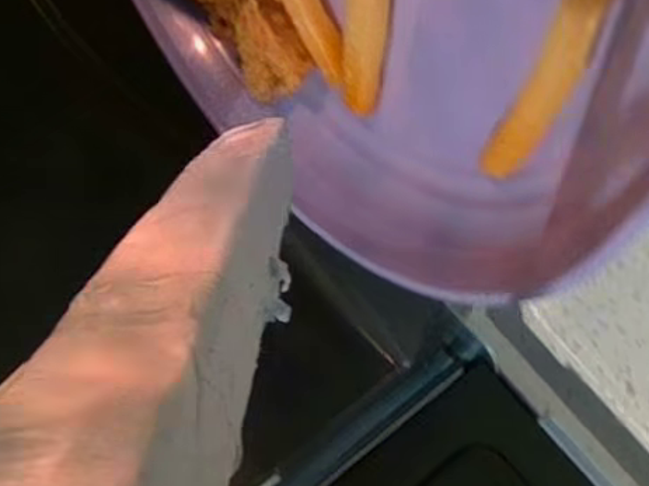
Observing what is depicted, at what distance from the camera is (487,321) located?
0.343 metres

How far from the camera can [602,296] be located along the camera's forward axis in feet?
0.950

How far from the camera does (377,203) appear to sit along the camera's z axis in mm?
229

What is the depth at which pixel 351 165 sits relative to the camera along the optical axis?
9.30 inches

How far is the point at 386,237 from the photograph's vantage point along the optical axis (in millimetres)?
223

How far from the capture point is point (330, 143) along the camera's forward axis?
24.0 cm
